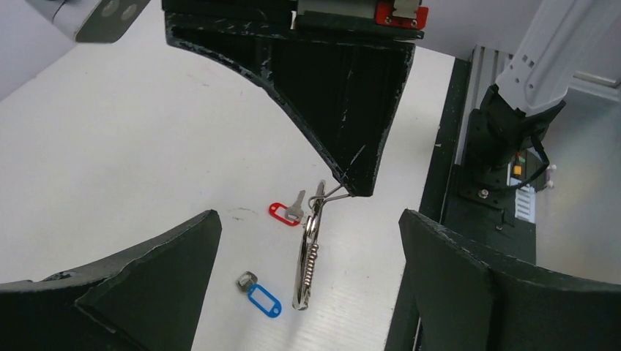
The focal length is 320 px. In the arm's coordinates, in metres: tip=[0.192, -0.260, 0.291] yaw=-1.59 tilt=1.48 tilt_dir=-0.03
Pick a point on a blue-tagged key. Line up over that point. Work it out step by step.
Blue-tagged key: pixel (263, 300)
Going straight down, the gripper lands at: (299, 324)
Gap right in the picture ≈ -0.044 m
Gap up in the picture ≈ 0.026 m
Picture right, in the arm's axes = (cos(yaw), sin(yaw)) = (cos(-1.59), sin(-1.59)) = (-0.019, -1.000)
Picture up, in the arm's axes = (-sin(yaw), cos(yaw)) = (1.000, -0.019)
Move = gap right × picture right + gap up × picture up = -0.044 × (-0.019, -1.000) + 0.026 × (1.000, -0.019) = (0.027, 0.044) m
New position = tip + move = (0.192, -0.260) + (0.027, 0.044) = (0.219, -0.216) m
Distance to move = √(0.027² + 0.044²) = 0.052 m
Lined up before moving (within 0.02 m)? 0.052 ≥ 0.02, so no
